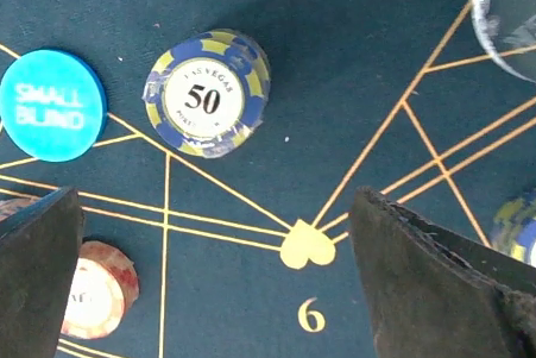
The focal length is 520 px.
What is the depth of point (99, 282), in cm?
22.9
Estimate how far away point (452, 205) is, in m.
0.209
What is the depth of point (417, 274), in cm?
9.7
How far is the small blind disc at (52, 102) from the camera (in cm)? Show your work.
True size ~ 5.0 cm
Opposite edges: (52, 50), (52, 162)
Apparent size = 162 - 50 = 112 px
Distance from the camera = focal length * true size / apparent size = 520 * 5.0 / 112 = 23.2 cm
